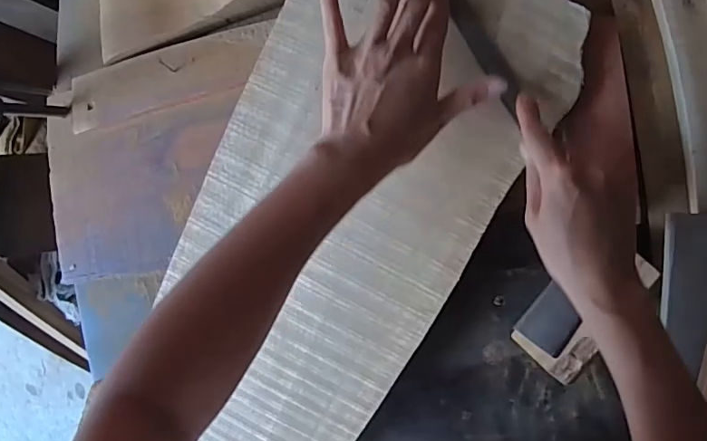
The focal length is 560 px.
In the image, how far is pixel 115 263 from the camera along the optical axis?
57.7 cm

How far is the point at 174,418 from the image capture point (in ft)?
0.934

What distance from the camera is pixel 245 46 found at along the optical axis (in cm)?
52.5

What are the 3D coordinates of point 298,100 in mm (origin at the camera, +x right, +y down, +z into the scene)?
(-47, -101, 460)

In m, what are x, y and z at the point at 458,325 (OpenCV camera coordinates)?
(0.098, 0.098, 0.511)

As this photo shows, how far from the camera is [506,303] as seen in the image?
50.2cm

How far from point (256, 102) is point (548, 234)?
0.866ft

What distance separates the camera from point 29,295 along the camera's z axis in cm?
93.8

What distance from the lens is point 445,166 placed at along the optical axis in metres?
0.441

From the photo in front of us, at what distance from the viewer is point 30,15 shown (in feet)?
2.477

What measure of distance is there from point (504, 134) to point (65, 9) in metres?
0.566

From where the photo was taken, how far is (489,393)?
0.502m

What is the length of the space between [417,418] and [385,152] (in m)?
0.281

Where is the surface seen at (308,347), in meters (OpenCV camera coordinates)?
(-0.042, 0.113, 0.492)

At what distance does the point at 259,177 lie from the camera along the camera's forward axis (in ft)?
1.567
